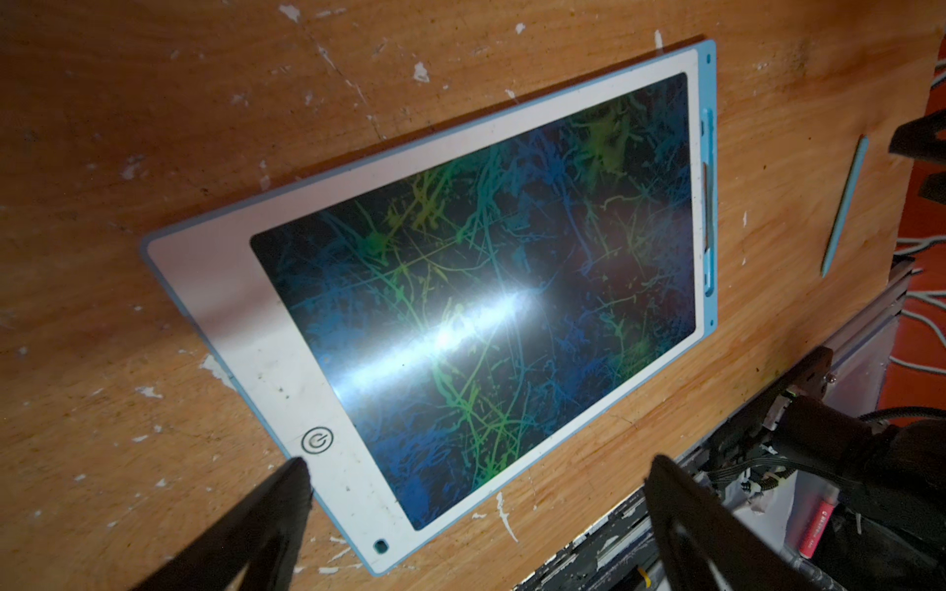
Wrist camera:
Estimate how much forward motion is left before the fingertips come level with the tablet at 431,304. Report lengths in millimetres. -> 75 millimetres along the approach axis.
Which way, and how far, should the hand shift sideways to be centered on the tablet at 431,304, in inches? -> I'd say 0.8 inches to the left.
